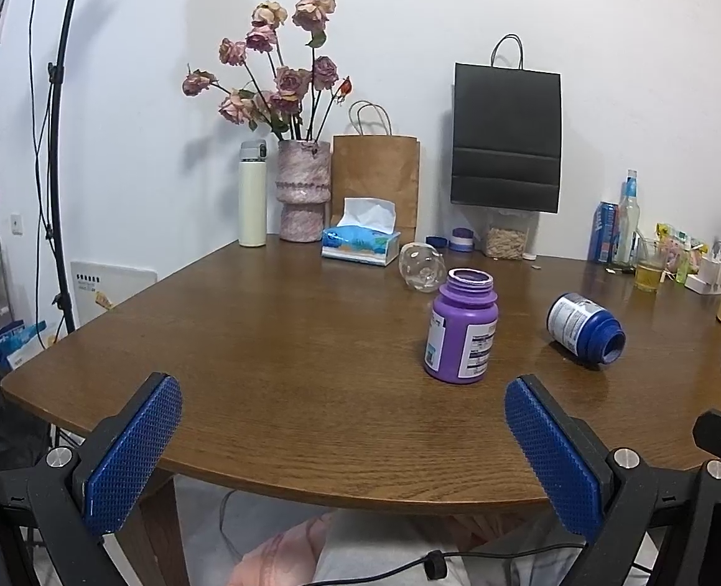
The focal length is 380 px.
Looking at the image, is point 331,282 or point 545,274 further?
point 545,274

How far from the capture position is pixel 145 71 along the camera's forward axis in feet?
2.857

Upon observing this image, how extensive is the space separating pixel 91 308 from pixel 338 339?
3.950ft

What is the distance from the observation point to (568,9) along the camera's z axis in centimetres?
70.4

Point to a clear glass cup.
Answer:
(423, 267)

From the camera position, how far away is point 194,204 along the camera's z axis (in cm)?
99.4

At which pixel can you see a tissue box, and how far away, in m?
(361, 242), 0.722 m

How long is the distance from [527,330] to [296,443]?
1.132 ft

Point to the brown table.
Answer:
(252, 354)

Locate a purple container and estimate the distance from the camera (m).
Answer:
(460, 326), 0.328 m

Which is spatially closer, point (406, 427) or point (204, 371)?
point (406, 427)

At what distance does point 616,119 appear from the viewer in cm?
79.3

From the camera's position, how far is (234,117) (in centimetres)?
70.5

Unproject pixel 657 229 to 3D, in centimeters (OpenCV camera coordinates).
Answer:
(85.2, -16.1, 84.3)

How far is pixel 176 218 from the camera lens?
101.2 cm

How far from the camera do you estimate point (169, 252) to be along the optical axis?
41.34 inches

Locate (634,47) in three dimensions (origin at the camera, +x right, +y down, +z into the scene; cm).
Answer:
(79.4, -66.7, 70.5)

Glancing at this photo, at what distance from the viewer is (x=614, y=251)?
0.869 m

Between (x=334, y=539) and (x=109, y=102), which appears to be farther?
(x=109, y=102)

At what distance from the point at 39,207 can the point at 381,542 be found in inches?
60.36

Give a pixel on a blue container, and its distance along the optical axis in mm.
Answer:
(585, 330), 369 mm

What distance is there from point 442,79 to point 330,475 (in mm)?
899
